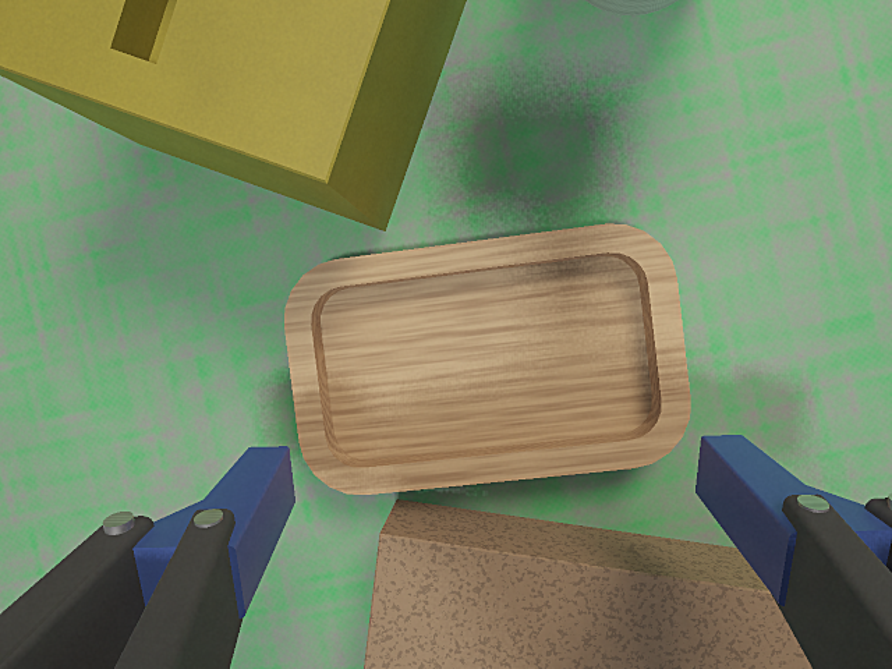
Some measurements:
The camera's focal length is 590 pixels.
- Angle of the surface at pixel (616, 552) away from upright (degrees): 0 deg
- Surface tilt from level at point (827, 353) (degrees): 0 deg
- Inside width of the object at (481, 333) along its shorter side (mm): 53 millimeters
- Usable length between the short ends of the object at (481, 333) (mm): 96 millimeters
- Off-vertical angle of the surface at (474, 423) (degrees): 90 deg
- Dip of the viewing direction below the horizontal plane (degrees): 85 deg
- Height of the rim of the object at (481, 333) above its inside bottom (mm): 10 millimeters
